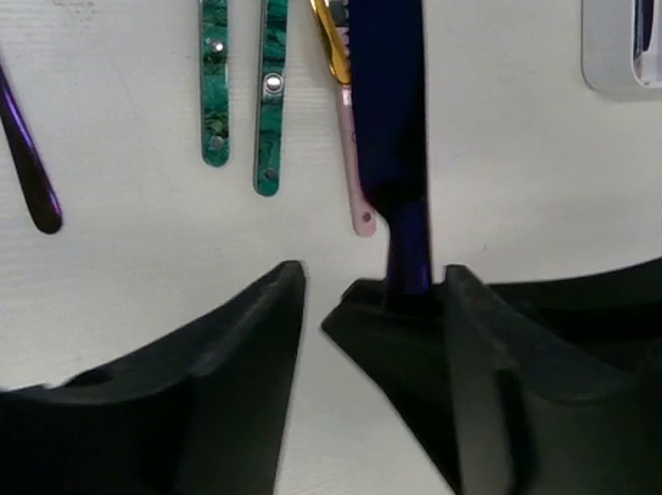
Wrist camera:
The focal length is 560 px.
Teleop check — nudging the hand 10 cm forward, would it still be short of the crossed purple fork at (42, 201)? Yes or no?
no
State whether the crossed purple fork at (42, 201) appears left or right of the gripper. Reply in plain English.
Looks like left.
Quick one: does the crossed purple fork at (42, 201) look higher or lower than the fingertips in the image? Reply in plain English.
The crossed purple fork at (42, 201) is higher in the image.
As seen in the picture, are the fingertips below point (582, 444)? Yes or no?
No.
